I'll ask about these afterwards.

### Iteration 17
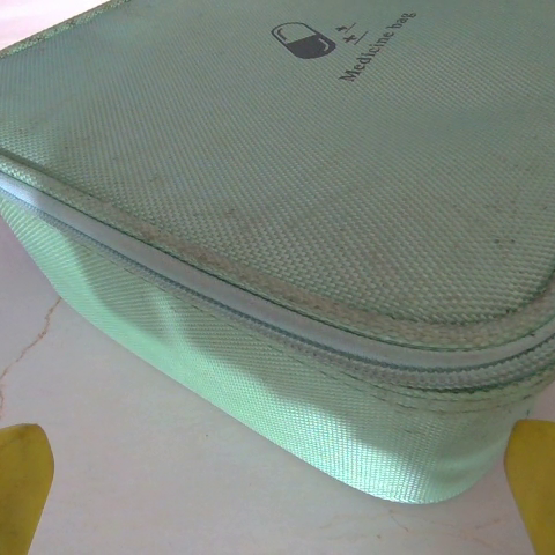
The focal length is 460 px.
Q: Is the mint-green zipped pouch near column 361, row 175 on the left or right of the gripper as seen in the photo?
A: right

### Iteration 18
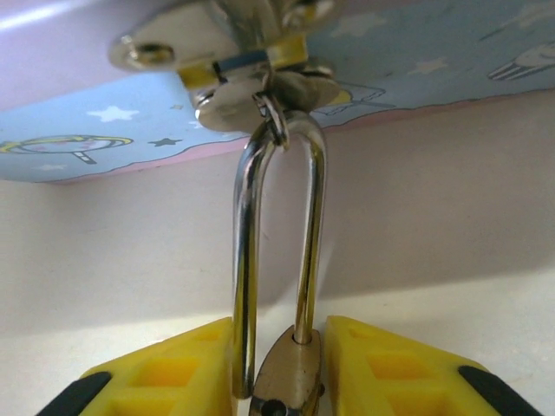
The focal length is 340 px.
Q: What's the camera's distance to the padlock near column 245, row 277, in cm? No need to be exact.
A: 6

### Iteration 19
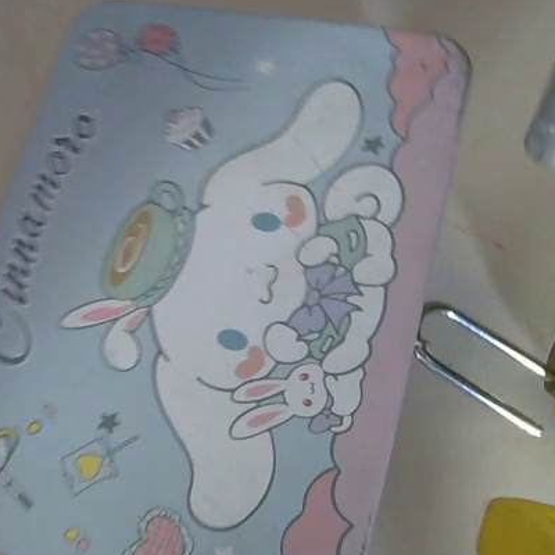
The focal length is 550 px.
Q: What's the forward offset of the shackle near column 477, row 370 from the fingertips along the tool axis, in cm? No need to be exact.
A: 11
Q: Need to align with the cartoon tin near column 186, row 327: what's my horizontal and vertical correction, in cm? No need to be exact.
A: 1 left / 1 up
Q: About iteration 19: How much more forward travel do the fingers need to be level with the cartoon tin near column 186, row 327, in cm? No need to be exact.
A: 7
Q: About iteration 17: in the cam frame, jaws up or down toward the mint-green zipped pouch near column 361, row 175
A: up
